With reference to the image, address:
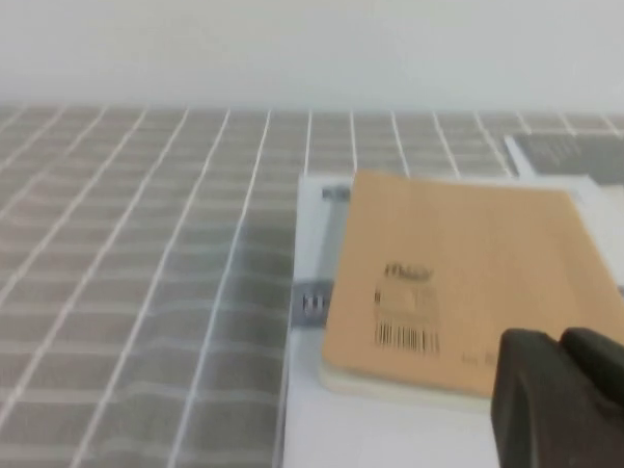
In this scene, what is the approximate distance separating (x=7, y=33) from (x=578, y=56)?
639 mm

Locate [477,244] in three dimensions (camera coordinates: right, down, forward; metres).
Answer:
(0.093, 0.006, 0.356)

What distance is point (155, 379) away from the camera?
34.3cm

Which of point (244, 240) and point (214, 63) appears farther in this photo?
point (214, 63)

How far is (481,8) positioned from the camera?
690mm

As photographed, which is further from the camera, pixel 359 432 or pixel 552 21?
pixel 552 21

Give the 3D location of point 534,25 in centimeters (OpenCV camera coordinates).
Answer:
(24.2, -22.7, 69.8)

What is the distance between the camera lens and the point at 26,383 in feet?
1.122

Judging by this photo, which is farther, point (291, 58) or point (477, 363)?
point (291, 58)

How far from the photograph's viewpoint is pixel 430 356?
0.269 metres

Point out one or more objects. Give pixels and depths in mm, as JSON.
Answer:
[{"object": "white book", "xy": [397, 443], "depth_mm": 240}, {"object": "grey book", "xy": [594, 157], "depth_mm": 631}, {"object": "tan notebook", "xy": [459, 278], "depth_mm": 325}]

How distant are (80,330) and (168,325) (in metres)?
0.053

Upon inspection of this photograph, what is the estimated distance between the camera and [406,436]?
0.243m

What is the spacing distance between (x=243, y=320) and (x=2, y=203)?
277 millimetres

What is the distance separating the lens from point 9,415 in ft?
1.052

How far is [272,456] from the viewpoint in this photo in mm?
296

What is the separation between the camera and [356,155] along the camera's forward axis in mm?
634

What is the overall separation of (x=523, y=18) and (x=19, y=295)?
57.6 cm
